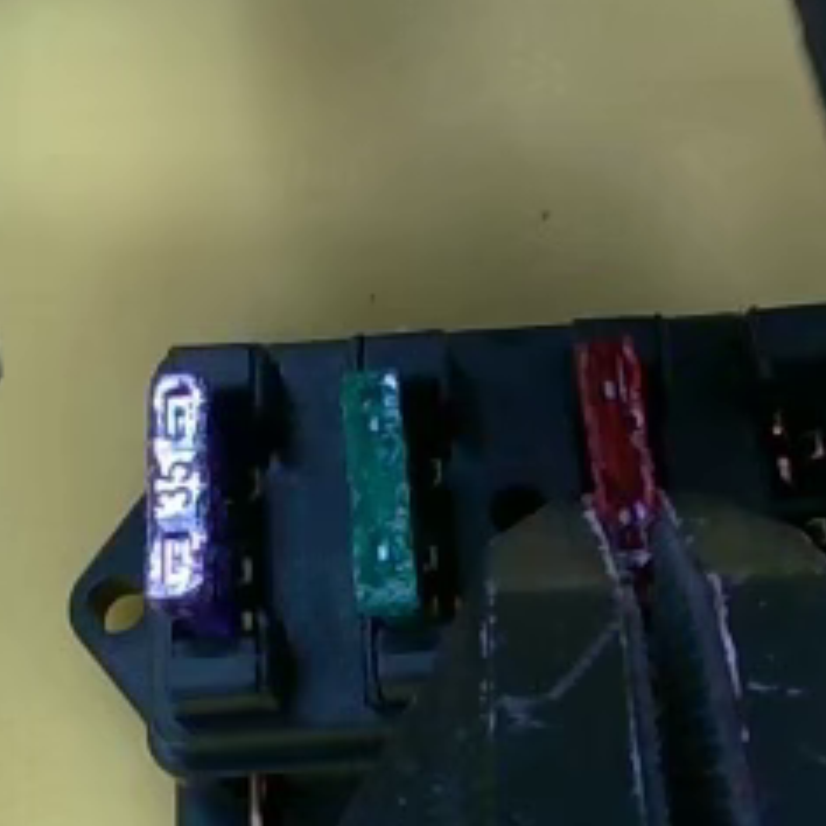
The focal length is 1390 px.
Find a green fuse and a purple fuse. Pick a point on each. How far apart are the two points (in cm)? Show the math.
Green fuse: at (386, 589), depth ≈ 11.0 cm
Purple fuse: at (183, 575), depth ≈ 10.6 cm
Offset in the image plane ≈ 1.5 cm
Depth offset = 11.0 - 10.6 = 0.4 cm
Distance = √(offset in the image plane² + depth offset²) = √(1.5² + 0.4²) = 1.6 cm
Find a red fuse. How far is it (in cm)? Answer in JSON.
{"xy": [614, 390], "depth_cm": 11.1}
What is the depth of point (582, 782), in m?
0.064
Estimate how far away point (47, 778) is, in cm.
12.8
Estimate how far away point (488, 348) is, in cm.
12.4
